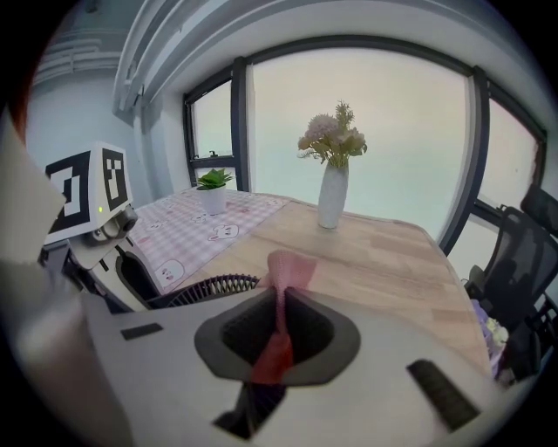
the point at (398,241) depth: 31.5 centimeters.
the cloth located at (288,271) depth: 11.1 centimeters.
the point at (299,173) depth: 95.1 centimeters.
the point at (191,257) depth: 26.2 centimeters.
the point at (227,161) depth: 110.8 centimeters.
